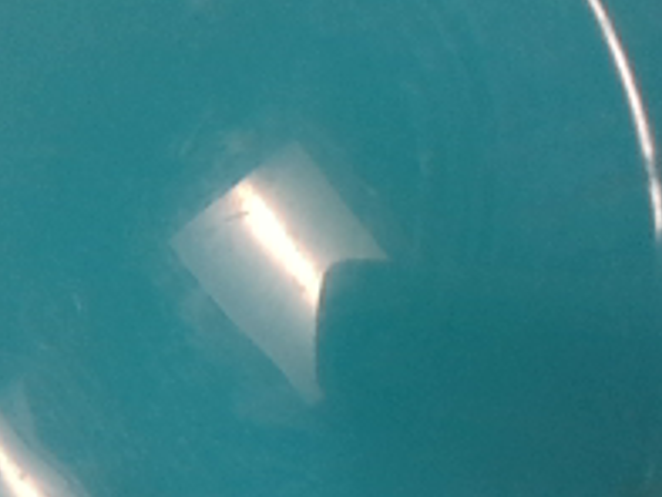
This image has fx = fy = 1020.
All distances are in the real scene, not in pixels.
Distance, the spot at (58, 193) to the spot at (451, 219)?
51 mm
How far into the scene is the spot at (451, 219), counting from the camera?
112 mm
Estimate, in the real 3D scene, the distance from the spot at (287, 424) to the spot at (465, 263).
29 mm
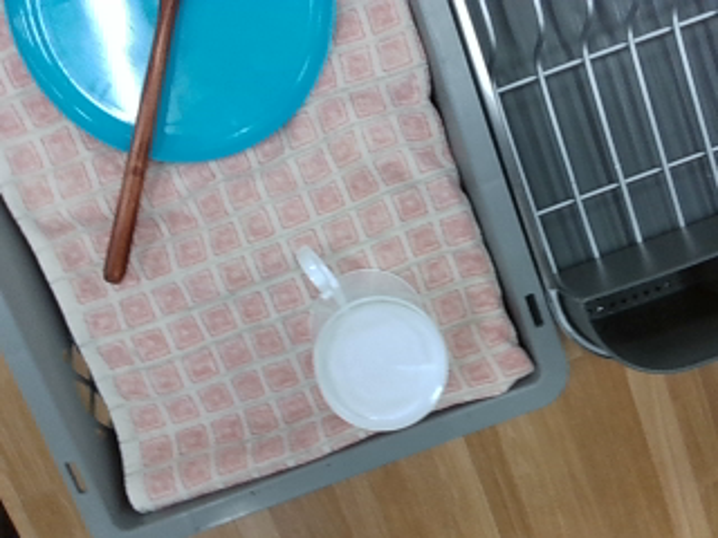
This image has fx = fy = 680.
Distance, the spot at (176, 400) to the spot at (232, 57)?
205 mm
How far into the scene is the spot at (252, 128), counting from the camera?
387 mm
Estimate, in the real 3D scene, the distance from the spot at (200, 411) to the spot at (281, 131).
178 mm
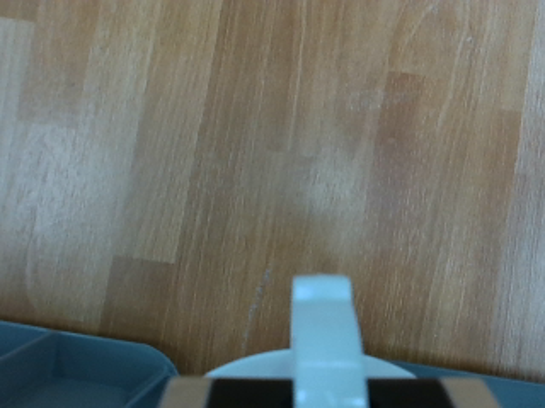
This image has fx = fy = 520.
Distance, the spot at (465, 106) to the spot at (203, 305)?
152 mm
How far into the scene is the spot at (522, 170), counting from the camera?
244 mm
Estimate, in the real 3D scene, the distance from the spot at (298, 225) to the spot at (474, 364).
101 mm
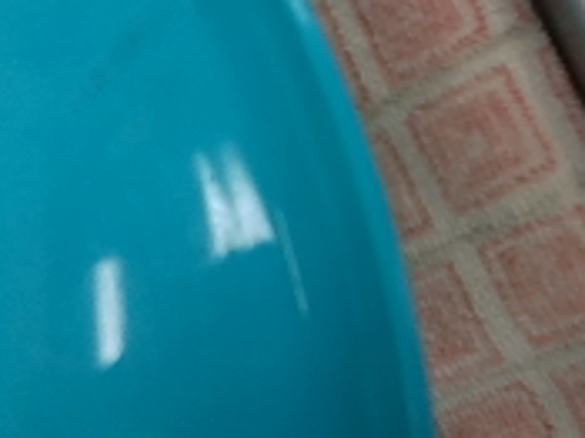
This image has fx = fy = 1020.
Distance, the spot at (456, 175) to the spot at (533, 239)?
15 mm
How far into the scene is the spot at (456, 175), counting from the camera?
154 mm
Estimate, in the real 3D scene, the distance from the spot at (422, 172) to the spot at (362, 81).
17 mm
